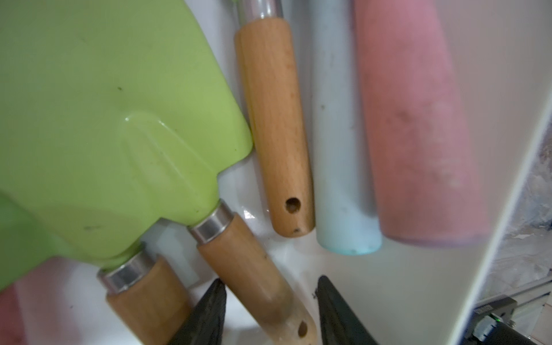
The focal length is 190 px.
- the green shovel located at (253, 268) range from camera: 9 cm
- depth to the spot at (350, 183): 6 cm
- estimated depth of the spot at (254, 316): 9 cm
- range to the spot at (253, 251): 9 cm
